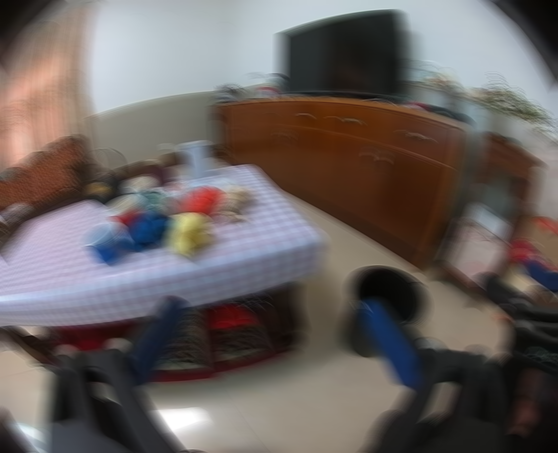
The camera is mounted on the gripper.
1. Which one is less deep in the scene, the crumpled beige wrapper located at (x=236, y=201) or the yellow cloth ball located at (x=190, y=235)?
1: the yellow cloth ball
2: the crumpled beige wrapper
1
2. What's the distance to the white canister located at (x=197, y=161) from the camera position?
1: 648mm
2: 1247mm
1
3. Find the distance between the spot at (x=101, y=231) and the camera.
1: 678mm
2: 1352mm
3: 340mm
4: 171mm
3
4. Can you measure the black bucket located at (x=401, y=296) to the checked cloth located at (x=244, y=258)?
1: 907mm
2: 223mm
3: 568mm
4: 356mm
3
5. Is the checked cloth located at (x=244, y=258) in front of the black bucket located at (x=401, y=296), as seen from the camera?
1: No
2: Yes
2
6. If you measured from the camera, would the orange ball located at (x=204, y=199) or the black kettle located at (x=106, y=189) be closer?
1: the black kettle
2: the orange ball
2
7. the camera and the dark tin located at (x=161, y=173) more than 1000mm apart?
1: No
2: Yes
1
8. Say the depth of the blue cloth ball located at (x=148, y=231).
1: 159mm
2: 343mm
2
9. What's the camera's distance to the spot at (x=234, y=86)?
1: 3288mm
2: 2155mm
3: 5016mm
2
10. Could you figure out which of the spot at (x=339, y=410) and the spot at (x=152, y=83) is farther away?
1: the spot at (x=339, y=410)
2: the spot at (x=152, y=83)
2
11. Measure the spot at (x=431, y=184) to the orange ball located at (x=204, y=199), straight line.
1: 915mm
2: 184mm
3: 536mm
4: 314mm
1
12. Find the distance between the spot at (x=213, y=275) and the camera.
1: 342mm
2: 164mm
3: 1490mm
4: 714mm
1
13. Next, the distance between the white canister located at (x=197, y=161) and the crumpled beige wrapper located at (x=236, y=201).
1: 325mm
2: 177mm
1
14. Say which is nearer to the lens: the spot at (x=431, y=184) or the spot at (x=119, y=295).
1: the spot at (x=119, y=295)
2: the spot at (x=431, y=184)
1
